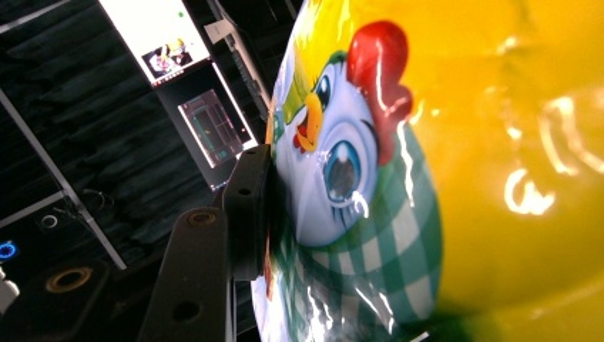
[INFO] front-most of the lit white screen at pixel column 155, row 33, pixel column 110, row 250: lit white screen at pixel column 155, row 33
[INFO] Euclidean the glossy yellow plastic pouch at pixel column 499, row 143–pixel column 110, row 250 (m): 2.52
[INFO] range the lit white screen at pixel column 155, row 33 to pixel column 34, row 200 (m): 1.40
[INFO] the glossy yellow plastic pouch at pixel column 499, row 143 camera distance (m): 0.05
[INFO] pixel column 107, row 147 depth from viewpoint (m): 2.04
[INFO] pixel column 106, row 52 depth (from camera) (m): 1.95
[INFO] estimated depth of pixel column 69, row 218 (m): 2.00
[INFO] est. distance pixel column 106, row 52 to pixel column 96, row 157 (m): 0.69
